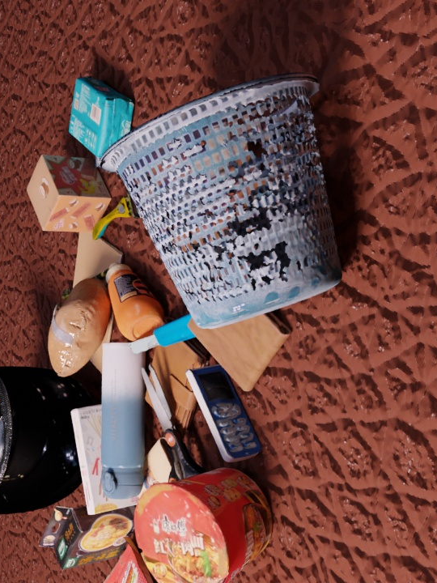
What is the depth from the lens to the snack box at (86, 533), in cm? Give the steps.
Edges: (42, 535), (131, 534)
Actual span across the line of sight ≈ 13.7 cm
Apparent span = sqrt((131 - 42)^2 + (535 - 534)^2) = 89 px
Focal length ≈ 740 px
Depth = focal length * actual span / apparent span = 740 * 13.7 / 89 = 113.9 cm
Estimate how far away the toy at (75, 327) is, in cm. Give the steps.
Edges: (92, 277), (63, 377)
Actual span across the line of sight ≈ 15.9 cm
Apparent span = sqrt((92 - 63)^2 + (377 - 277)^2) = 104 px
Depth = focal length * actual span / apparent span = 740 * 15.9 / 104 = 113.1 cm
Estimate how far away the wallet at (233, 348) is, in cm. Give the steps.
Edges: (192, 319), (253, 387)
Actual span across the line of sight ≈ 10.6 cm
Apparent span = sqrt((253 - 192)^2 + (387 - 319)^2) = 91 px
Depth = focal length * actual span / apparent span = 740 * 10.6 / 91 = 86.2 cm
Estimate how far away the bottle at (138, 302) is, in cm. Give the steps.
Edges: (118, 263), (146, 336)
Actual span across the line of sight ≈ 11.2 cm
Apparent span = sqrt((146 - 118)^2 + (336 - 263)^2) = 78 px
Depth = focal length * actual span / apparent span = 740 * 11.2 / 78 = 106.3 cm
